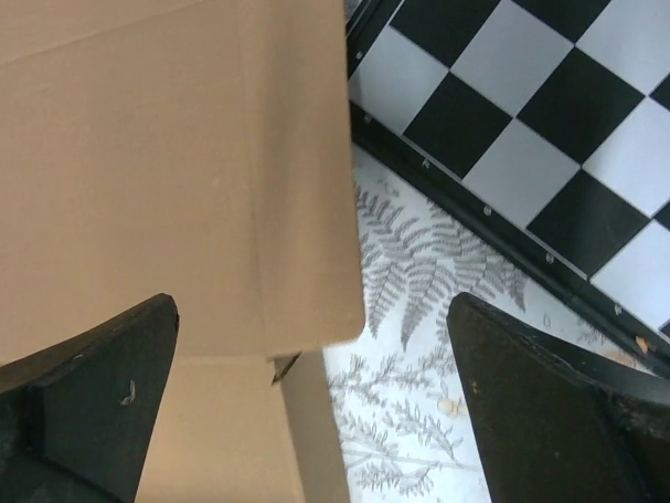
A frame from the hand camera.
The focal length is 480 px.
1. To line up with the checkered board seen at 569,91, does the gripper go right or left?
Right
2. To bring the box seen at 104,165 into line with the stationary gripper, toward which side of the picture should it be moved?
Right
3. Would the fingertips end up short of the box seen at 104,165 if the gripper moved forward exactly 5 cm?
Yes
